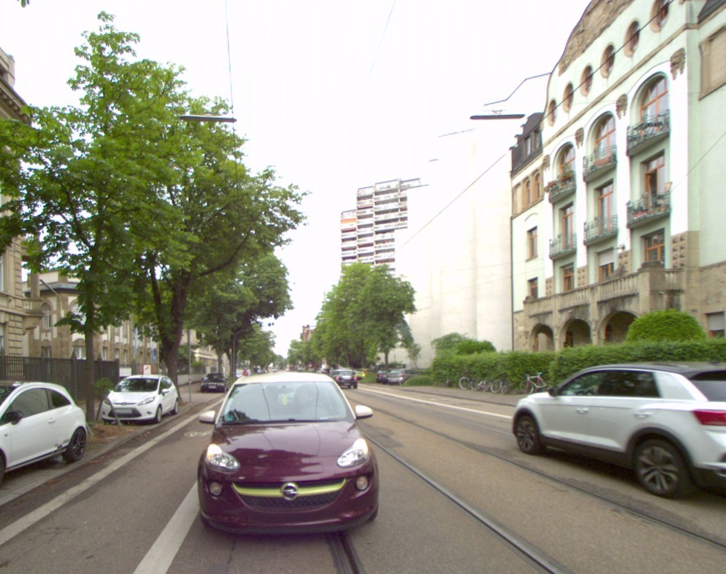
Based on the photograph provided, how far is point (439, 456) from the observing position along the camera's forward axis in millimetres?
8312

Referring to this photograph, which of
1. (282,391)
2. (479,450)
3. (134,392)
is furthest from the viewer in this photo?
(134,392)

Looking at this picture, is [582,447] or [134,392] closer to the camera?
[582,447]

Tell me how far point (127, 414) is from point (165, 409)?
5.40 feet

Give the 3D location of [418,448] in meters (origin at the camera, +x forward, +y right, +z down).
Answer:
(8.98, 1.04, 3.19)

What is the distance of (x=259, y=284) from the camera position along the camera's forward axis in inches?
1967

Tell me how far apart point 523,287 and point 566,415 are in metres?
29.6

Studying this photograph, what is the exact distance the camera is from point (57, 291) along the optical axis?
33.3 metres

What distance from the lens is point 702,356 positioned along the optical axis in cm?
1542

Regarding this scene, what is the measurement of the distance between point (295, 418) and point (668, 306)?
2076 cm

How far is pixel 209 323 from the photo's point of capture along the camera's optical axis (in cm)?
3662

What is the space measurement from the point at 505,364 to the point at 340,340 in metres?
51.1

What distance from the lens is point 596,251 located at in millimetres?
27743

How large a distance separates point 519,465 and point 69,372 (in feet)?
56.8

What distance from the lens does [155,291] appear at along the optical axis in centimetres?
1912

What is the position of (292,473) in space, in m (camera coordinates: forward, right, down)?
(3.67, -0.61, 1.57)

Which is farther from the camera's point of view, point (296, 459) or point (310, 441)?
point (310, 441)

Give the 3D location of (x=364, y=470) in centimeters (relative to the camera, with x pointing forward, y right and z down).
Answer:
(397, 0, 163)

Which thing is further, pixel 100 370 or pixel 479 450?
pixel 100 370

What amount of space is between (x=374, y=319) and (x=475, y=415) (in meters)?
33.8

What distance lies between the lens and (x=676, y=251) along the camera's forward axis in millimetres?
22525

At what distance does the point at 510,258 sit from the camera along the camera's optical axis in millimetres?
43035

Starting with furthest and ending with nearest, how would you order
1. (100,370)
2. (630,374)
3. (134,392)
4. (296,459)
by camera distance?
(100,370)
(630,374)
(134,392)
(296,459)
